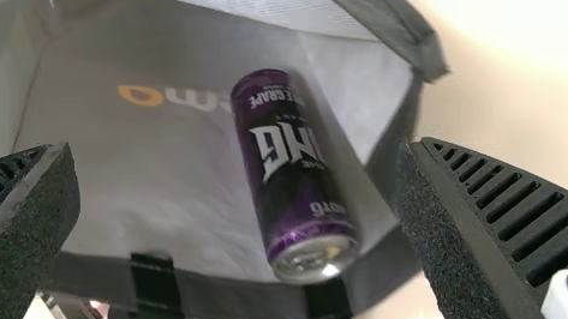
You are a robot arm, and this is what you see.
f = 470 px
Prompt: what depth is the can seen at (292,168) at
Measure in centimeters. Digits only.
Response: 29.9

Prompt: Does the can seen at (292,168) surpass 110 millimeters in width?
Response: no

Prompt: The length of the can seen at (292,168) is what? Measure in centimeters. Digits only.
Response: 16.0

